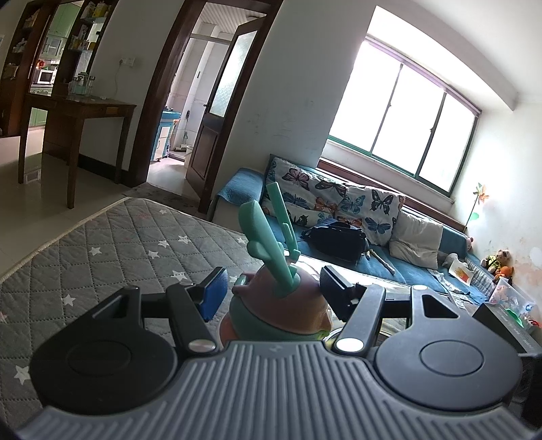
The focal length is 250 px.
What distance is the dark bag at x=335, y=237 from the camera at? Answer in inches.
about 60.8 in
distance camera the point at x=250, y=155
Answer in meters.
about 2.034 m
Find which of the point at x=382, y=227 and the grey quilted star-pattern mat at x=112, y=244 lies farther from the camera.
the point at x=382, y=227
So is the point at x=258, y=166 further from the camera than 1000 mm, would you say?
yes
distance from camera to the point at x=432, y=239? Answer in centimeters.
about 194.0 cm
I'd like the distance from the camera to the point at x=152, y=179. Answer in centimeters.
about 248.4 cm
